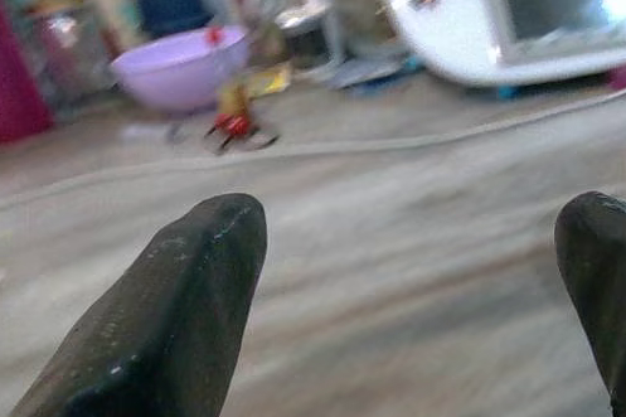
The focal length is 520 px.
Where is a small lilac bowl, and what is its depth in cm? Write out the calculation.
Position in the image: (175, 73)
Edges: (122, 87), (248, 58)
Apparent size = √((248 − 122)² + (87 − 58)²) = 129 px
Actual size ≈ 12.3 cm
Depth = focal length × actual size / apparent size = 520 × 12.3 / 129 = 49.6 cm
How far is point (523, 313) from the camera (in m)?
0.222
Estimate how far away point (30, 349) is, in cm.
25.2
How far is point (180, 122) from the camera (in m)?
0.495
